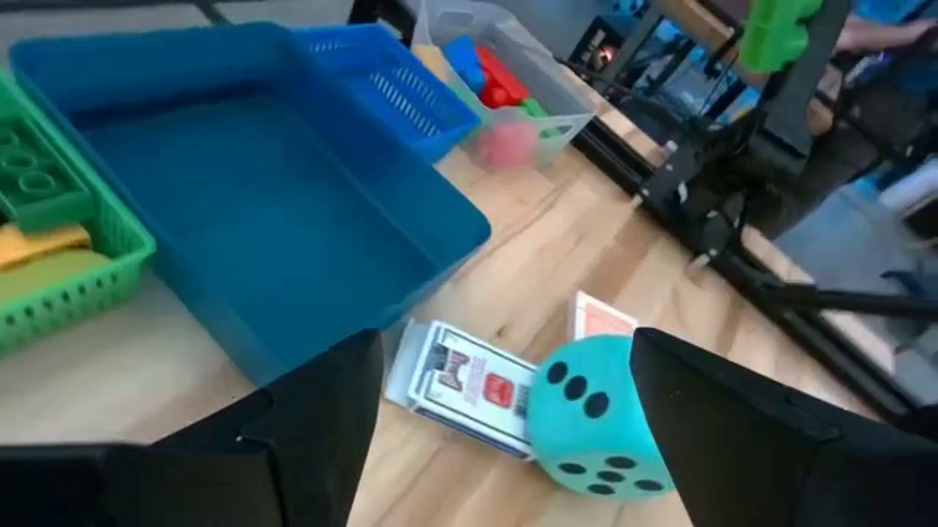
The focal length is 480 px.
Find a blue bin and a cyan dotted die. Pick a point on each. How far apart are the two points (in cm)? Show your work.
Blue bin: at (314, 229), depth: about 36.1 cm
Cyan dotted die: at (594, 447), depth: about 26.8 cm
Gap across the image: about 23.0 cm
Depth gap = 36.1 - 26.8 = 9.3 cm
Total distance = sqrt(gap across the image^2 + depth gap^2) = sqrt(23.0^2 + 9.3^2) = 24.8 cm
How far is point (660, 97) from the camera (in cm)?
273.2
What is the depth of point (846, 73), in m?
1.529
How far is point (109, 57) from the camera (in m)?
0.301
